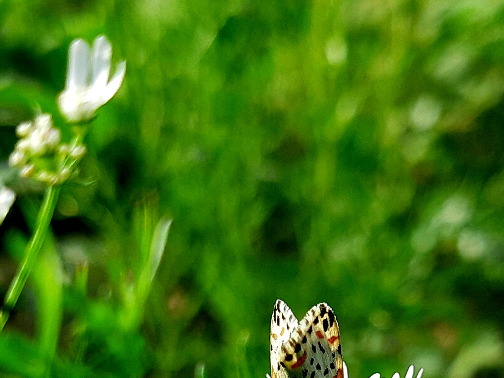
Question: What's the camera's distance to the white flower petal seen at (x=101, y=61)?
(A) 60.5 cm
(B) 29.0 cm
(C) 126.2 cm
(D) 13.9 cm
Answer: D

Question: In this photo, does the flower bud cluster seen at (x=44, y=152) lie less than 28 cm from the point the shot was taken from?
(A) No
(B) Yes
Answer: B

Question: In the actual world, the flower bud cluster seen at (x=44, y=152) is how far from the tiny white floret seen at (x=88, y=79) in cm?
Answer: 1.4 cm.

